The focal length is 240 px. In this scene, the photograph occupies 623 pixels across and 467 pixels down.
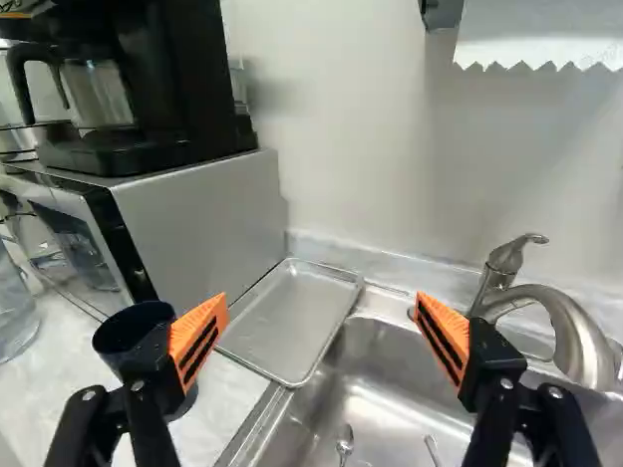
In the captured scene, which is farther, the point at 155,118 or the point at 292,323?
the point at 292,323

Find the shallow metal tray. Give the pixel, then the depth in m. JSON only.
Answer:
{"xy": [290, 326], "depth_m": 0.488}

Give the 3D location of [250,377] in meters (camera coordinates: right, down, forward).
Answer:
(-0.104, 0.248, 0.393)

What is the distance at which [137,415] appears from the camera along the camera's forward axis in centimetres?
8.8

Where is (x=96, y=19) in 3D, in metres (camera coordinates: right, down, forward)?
(-0.289, -0.288, 0.321)

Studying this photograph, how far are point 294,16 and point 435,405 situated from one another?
2.826 feet

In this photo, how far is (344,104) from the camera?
0.505 m

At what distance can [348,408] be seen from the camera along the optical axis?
51.3 cm

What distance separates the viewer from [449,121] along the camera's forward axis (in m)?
0.435

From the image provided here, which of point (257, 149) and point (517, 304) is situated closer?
point (517, 304)

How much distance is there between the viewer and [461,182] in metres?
0.464

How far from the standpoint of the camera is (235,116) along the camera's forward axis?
470 millimetres

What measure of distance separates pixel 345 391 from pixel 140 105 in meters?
0.698

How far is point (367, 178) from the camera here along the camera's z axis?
1.797 ft

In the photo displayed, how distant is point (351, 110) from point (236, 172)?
27.1 centimetres

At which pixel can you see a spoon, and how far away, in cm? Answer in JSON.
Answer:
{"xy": [343, 446], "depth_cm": 45.3}

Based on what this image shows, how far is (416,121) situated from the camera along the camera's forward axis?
45.8 centimetres

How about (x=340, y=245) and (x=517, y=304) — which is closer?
(x=517, y=304)

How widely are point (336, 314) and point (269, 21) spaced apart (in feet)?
2.076
